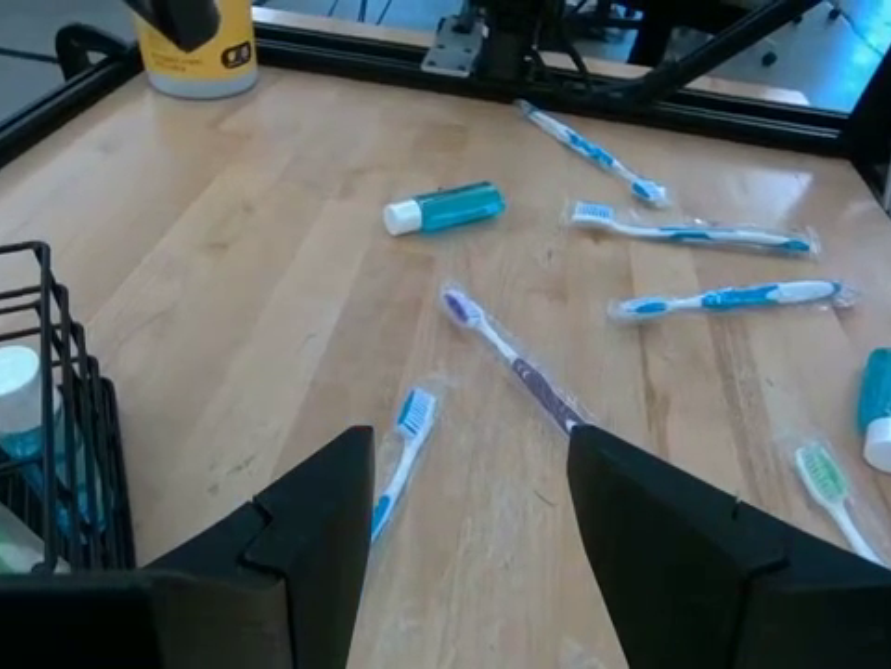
Wiping the photo from its left edge toward its right edge, which gets reached sooner, the small blue bottle @ (442, 210) or the blue toothbrush @ (793, 290)?
the small blue bottle
Wedging a spacer between the blue toothbrush @ (793, 290) and the small blue bottle @ (442, 210), should it be placed just right or left of the small blue bottle @ (442, 210) in the image?
right
